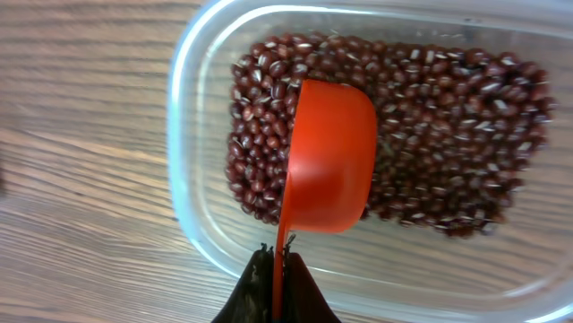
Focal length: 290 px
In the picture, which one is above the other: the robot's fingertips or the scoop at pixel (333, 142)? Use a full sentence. The scoop at pixel (333, 142) appears above the robot's fingertips in the picture.
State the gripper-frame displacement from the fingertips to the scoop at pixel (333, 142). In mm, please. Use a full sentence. Measured from the fingertips in the gripper frame, the scoop lies 17 mm to the right, 36 mm up and 21 mm forward.
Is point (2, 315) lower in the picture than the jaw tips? Yes.
